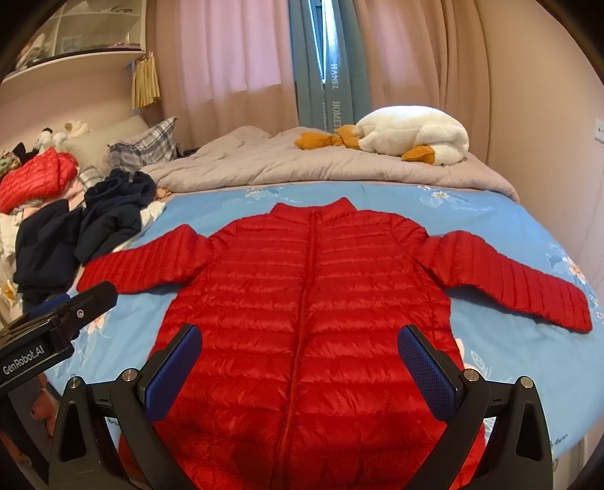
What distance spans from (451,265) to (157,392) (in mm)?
370

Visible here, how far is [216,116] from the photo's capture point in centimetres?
129.1

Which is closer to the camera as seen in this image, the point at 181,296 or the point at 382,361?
the point at 382,361

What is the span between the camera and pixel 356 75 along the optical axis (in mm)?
1015

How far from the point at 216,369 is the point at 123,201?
2.245ft

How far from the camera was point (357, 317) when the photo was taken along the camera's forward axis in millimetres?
266

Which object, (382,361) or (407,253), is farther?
(407,253)

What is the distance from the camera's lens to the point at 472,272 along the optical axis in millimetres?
276

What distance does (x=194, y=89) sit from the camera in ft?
3.814

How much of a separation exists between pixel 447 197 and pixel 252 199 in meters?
0.594

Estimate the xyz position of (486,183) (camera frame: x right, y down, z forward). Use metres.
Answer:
(0.662, -0.271, 0.605)

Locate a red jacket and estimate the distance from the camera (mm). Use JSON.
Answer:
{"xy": [310, 302], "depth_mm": 296}

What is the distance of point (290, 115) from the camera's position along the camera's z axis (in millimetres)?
1245

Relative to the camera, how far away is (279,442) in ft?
0.488

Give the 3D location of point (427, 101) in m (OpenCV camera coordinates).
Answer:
(0.766, -0.958, 1.017)

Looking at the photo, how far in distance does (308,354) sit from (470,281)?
0.242 m

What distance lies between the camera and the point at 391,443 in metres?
0.143
